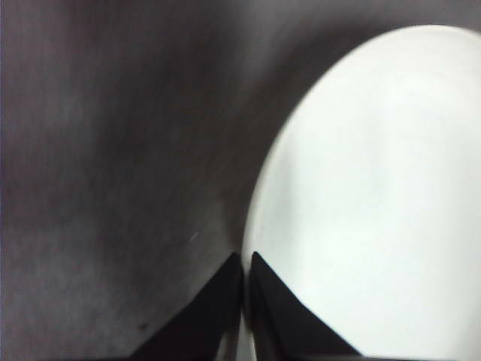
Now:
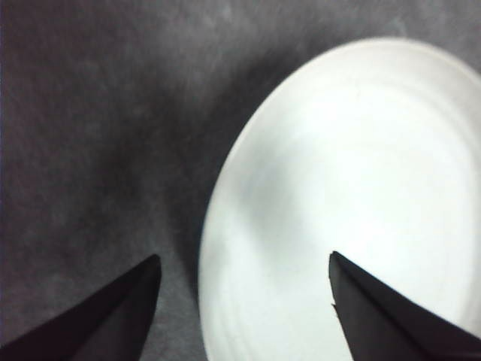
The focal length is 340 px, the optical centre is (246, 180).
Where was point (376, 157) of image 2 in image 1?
out of view
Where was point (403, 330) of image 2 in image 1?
on the gripper
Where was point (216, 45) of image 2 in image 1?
out of view
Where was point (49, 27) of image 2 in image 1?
out of view
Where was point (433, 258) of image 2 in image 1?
out of view
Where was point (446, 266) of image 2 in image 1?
out of view
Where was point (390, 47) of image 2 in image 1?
out of view
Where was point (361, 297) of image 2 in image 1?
on the gripper
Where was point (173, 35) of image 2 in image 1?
out of view
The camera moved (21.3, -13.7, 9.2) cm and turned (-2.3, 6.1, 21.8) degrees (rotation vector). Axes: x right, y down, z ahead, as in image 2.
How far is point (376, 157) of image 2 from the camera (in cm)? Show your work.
Same point in image 1: out of view, so can't triangulate
Depth by eye ≈ 19.6 cm
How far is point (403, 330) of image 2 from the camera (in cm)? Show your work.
Same point in image 1: it moves with the camera, so can't triangulate
Depth by eye ≈ 7.4 cm
